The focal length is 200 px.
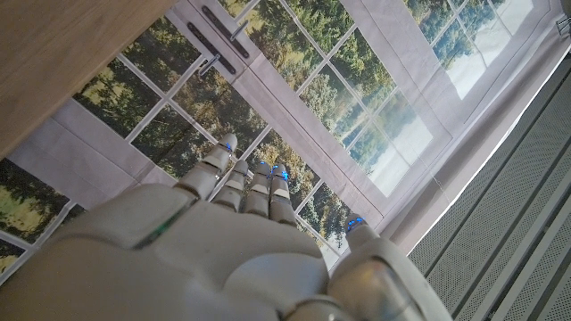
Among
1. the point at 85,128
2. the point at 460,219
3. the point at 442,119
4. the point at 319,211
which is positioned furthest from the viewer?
the point at 460,219

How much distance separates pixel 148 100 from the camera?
41.2 centimetres

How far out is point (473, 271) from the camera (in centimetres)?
103.1

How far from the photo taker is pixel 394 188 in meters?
0.606

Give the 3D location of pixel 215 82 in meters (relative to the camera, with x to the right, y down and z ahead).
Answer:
(-0.162, -0.174, 0.441)

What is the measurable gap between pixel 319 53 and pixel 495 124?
25.65 inches

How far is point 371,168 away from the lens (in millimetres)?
577

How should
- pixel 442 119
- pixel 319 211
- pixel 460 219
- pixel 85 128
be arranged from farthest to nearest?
pixel 460 219, pixel 442 119, pixel 319 211, pixel 85 128

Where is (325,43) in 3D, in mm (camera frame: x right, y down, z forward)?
(90, -286, 497)

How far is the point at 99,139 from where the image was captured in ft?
1.306

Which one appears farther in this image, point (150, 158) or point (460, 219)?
point (460, 219)

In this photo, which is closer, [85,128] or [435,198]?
[85,128]

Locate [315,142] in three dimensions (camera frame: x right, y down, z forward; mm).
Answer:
(69, -62, 524)

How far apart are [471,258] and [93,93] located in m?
1.624

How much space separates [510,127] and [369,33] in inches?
23.32

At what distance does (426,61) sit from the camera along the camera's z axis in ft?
1.903

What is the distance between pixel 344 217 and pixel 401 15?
1.751 ft

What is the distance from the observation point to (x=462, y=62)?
0.615m

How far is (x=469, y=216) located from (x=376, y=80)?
3.898 ft

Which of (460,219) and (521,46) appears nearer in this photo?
(521,46)

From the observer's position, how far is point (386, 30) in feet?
1.755

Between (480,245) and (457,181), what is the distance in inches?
29.86

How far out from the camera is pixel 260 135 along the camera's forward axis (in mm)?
485
